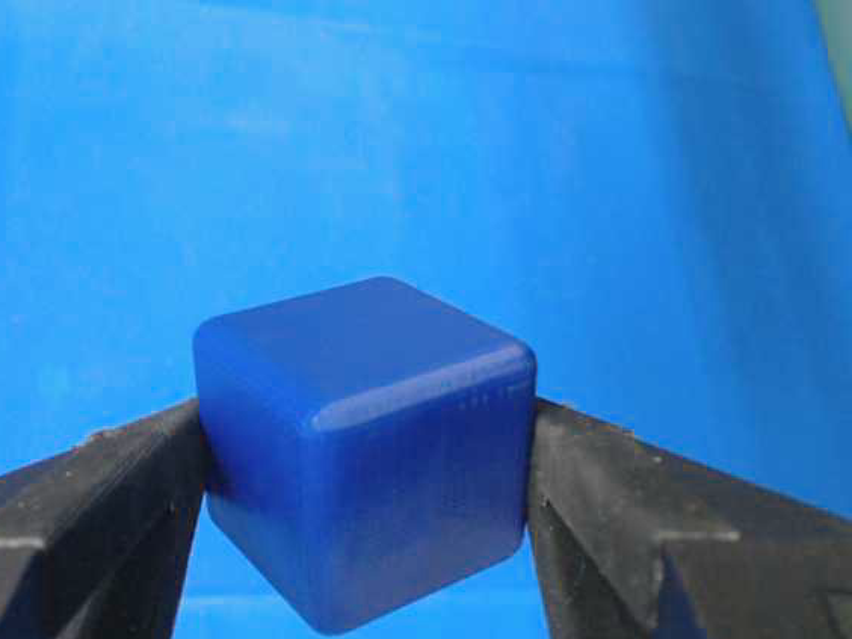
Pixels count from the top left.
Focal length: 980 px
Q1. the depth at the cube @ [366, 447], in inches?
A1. Roughly 4.7 in.

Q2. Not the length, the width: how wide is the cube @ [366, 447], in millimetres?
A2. My estimate is 50 mm.

